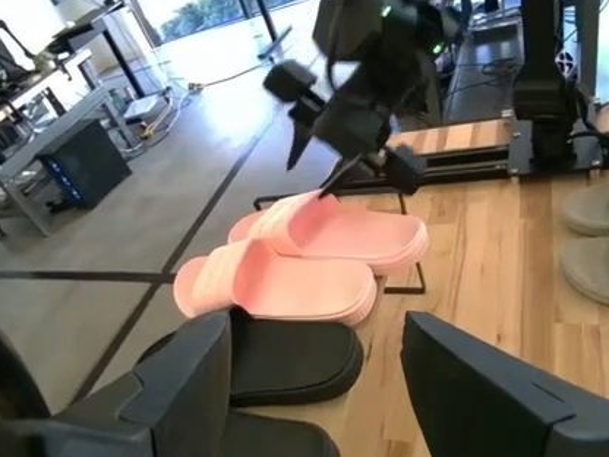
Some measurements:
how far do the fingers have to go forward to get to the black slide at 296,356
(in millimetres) 276
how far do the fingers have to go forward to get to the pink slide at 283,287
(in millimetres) 372
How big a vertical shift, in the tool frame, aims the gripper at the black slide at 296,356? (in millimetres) 182 down
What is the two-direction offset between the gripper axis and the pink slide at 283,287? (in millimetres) 3 to the left, then 157 down
